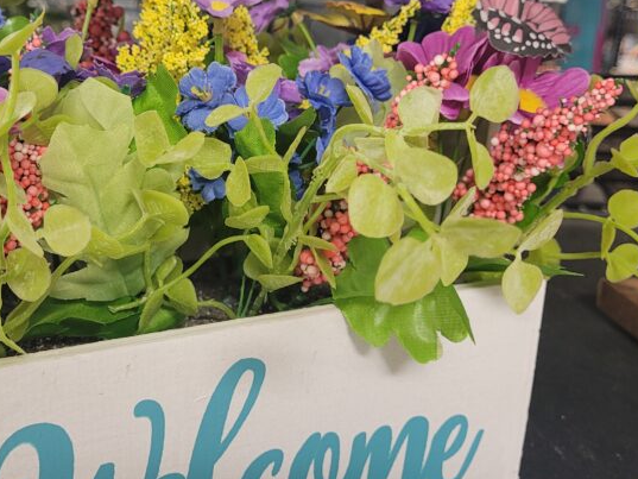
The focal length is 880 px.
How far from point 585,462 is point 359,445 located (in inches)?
8.8

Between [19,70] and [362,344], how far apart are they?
8.8 inches

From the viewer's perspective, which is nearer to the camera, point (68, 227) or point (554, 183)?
point (68, 227)

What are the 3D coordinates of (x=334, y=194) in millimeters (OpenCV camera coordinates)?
(6, -20, 398)

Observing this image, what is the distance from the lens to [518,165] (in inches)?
17.7

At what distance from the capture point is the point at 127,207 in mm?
385

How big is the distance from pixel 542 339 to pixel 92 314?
53 centimetres

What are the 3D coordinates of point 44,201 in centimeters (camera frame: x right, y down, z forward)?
(-12, -2, 38)

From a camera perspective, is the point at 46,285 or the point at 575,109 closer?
the point at 46,285

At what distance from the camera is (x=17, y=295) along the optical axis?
1.26 feet

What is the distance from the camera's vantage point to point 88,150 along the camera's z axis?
37 centimetres

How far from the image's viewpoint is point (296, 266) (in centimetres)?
45

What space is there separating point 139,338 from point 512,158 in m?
0.20

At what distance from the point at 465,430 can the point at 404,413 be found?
0.17 ft

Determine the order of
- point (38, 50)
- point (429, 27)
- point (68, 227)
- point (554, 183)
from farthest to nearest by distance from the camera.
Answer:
1. point (429, 27)
2. point (554, 183)
3. point (38, 50)
4. point (68, 227)

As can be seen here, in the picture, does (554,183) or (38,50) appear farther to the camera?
(554,183)

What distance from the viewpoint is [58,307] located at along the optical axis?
1.30 ft

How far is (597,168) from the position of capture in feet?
1.49

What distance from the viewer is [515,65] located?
1.52 feet

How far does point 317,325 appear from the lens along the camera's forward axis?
1.46 ft

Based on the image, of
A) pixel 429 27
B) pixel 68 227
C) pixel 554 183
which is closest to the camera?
pixel 68 227

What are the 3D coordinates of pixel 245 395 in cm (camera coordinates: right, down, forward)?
(-4, 8, 44)

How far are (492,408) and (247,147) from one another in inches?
8.9
